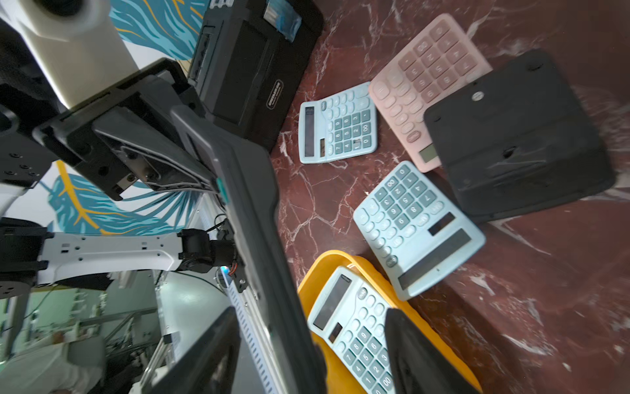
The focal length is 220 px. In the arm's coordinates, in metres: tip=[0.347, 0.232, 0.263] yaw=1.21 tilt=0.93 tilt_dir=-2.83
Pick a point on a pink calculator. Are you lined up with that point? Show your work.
Pink calculator: at (426, 79)
Spot straight below the gripper: (311, 320)
Gap right in the image ~ 0.021 m
Gap up in the image ~ 0.225 m
Image right, in the arm's axes = (cos(yaw), sin(yaw)) = (cos(1.21), sin(1.21)) = (0.353, 0.936)
Image up, in the arm's axes = (-sin(yaw), cos(yaw)) = (-0.936, 0.353)
Move = gap right * image right + gap up * image up = 0.021 * (0.353, 0.936) + 0.225 * (-0.936, 0.353) = (-0.203, 0.099) m
New position = tip + move = (0.347, 0.232) + (-0.203, 0.099) = (0.144, 0.331) m
Length of the move = sqrt((-0.203)**2 + 0.099**2) = 0.226 m
Lined up (within 0.02 m)? 0.226 >= 0.02, so no
